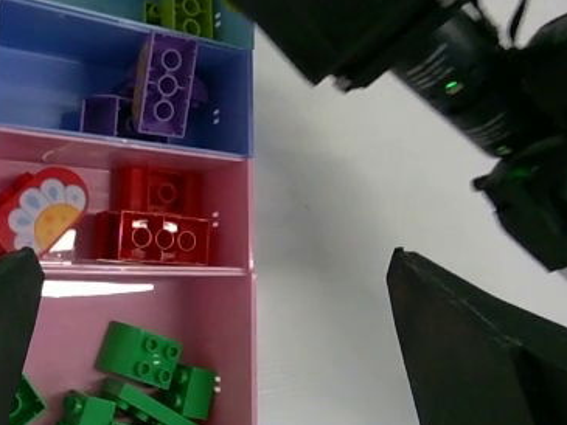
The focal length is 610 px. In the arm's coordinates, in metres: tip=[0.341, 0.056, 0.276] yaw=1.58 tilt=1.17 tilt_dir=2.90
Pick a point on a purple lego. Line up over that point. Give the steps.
Purple lego: pixel (165, 70)
Where the gripper would land: (3, 303)
Error right in the picture ~ 0.072 m
Error up in the picture ~ 0.143 m
Picture right, in the arm's axes = (cos(yaw), sin(yaw)) = (cos(1.58), sin(1.58)) = (-0.009, 1.000)
Picture up, in the arm's axes = (-sin(yaw), cos(yaw)) = (-1.000, -0.009)
Move = error right * picture right + error up * picture up = 0.072 * (-0.009, 1.000) + 0.143 * (-1.000, -0.009) = (-0.144, 0.071) m
Goal = tip + move = (0.341, 0.056) + (-0.144, 0.071) = (0.197, 0.127) m
Length of the move = sqrt((-0.144)**2 + 0.071**2) = 0.161 m
Lined up to begin with (within 0.02 m)? 0.161 >= 0.02, so no
